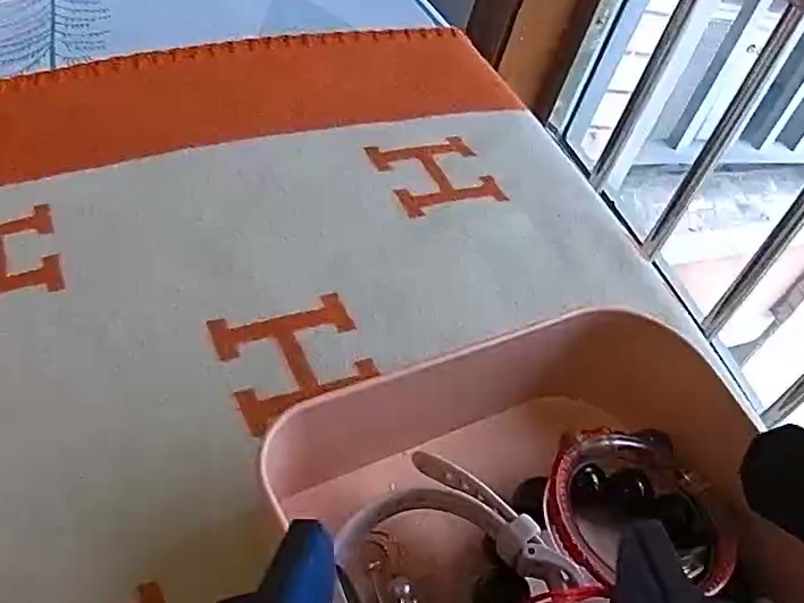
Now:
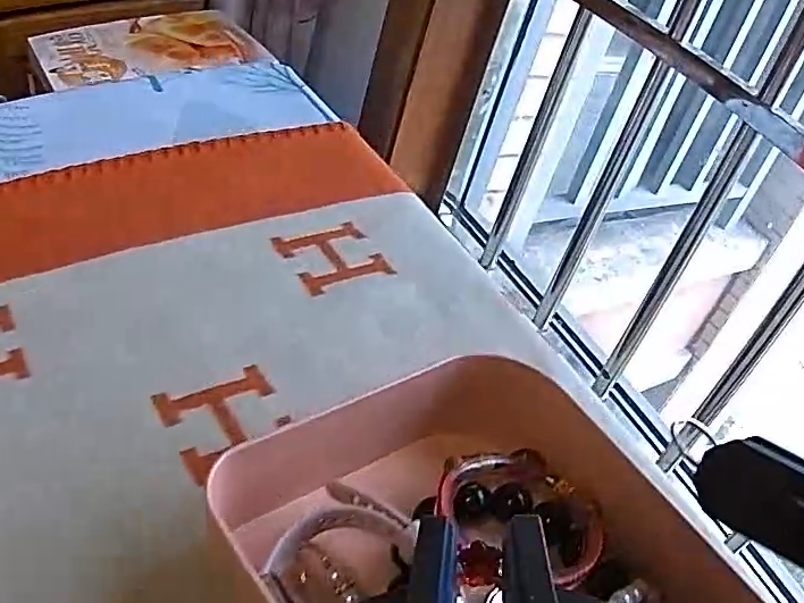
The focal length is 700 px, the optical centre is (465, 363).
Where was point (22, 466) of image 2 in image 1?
[42, 397]
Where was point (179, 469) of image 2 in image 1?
[232, 415]
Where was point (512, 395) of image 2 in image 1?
[642, 362]
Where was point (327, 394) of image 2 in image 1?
[419, 338]
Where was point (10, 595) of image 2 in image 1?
[13, 555]
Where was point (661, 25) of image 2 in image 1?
out of view
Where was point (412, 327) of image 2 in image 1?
[523, 266]
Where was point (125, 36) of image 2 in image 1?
out of view
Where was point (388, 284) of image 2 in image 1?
[499, 212]
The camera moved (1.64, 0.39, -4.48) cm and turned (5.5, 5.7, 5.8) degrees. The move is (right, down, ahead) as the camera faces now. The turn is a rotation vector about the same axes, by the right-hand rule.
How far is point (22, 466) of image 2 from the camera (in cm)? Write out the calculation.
Match in image 1: (42, 397)
Lens distortion: too large to triangulate
Estimated depth ≈ 21.0 cm
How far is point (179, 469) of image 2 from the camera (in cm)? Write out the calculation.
Match in image 1: (232, 415)
Lens distortion: too large to triangulate
Estimated depth ≈ 23.1 cm
